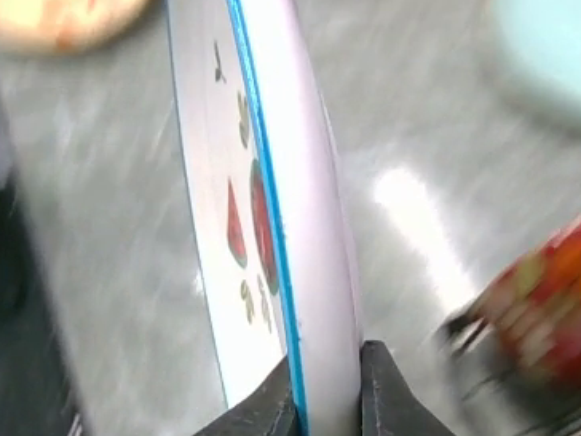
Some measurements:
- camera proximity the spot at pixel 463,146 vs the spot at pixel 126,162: the spot at pixel 463,146
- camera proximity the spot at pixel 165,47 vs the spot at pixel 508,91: the spot at pixel 508,91
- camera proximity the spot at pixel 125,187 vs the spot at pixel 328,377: the spot at pixel 328,377
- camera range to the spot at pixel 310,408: 0.103m
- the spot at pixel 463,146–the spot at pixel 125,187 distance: 0.265m
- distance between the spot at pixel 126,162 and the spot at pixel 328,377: 0.452m
